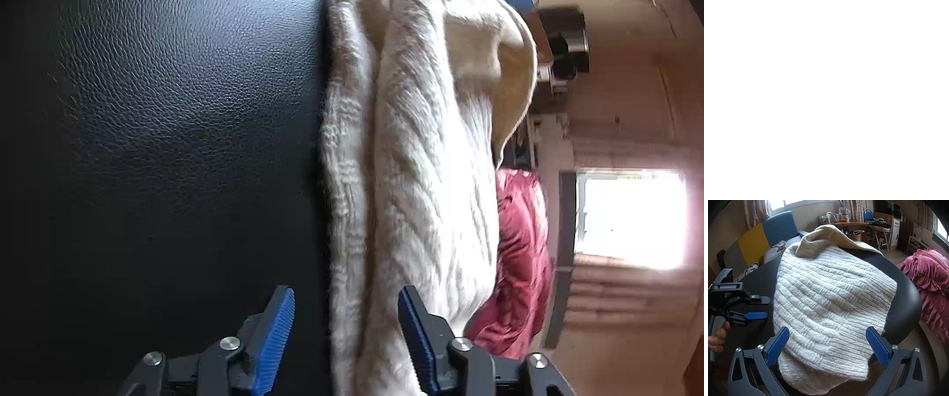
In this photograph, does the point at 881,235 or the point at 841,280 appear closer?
the point at 841,280

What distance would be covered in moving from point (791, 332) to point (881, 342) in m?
0.12

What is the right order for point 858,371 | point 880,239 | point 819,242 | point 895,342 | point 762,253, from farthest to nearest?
1. point 880,239
2. point 762,253
3. point 819,242
4. point 895,342
5. point 858,371

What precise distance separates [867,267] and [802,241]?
0.774 ft

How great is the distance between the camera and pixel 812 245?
0.900 ft

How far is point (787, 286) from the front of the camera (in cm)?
17.9

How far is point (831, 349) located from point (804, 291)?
0.385 feet

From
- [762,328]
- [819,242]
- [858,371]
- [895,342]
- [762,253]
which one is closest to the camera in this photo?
[858,371]

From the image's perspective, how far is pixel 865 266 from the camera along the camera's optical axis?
0.20 meters

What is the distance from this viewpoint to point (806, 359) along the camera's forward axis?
0.11 m

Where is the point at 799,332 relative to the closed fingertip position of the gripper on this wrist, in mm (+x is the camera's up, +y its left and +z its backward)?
(-14, 45, -5)

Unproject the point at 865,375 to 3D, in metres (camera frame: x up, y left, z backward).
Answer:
(-0.104, -0.053, -0.088)

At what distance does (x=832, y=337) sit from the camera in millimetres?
126

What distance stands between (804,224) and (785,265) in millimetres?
1242

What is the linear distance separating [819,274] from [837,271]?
0.04m

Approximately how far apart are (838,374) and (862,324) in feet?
0.27

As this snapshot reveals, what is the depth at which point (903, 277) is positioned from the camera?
8.09 inches

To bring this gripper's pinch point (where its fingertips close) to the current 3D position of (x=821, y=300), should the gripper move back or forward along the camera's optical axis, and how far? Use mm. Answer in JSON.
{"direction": "forward", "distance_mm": 32}

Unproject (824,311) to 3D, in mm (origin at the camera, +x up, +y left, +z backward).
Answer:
(-19, 5, -155)

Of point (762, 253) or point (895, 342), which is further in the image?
point (762, 253)

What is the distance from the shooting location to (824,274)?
8.07 inches

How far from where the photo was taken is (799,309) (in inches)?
6.24

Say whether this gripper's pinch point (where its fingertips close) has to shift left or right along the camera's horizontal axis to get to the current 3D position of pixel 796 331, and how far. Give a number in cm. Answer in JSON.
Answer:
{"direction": "left", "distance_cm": 5.0}

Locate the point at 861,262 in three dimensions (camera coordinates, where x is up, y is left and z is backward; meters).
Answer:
(0.100, -0.090, -0.214)

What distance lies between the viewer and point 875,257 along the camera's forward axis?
27.7 cm

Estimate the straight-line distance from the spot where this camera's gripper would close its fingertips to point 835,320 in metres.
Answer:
0.02

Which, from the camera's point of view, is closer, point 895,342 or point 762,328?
point 895,342
